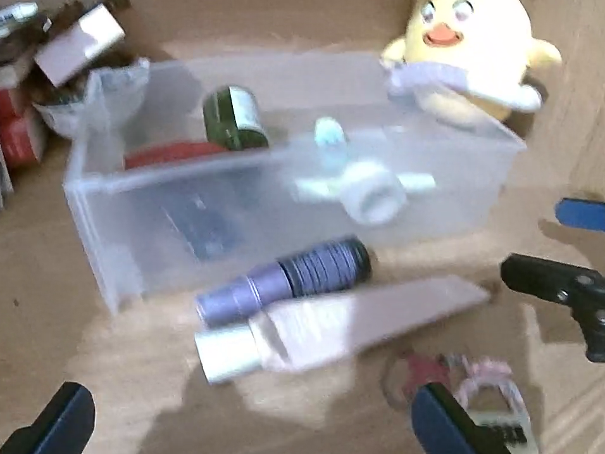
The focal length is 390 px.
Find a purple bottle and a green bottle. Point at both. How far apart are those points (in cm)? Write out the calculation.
Purple bottle: pixel (286, 279), depth ≈ 18.0 cm
Green bottle: pixel (235, 118), depth ≈ 23.9 cm
Gap across the image ≈ 10.8 cm
Depth gap = 23.9 - 18.0 = 5.9 cm
Total distance = √(gap across the image² + depth gap²) = √(10.8² + 5.9²) = 12.3 cm
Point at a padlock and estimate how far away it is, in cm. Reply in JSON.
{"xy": [507, 431], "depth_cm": 14.4}
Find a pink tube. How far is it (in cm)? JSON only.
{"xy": [330, 330], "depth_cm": 16.8}
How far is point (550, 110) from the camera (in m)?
0.314
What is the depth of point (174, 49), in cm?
34.1
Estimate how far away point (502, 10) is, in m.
0.254
